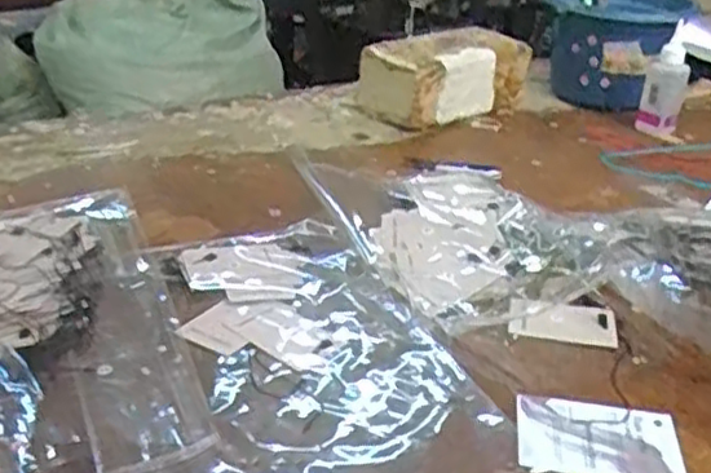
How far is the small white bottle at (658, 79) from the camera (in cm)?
98.8
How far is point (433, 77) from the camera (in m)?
0.975
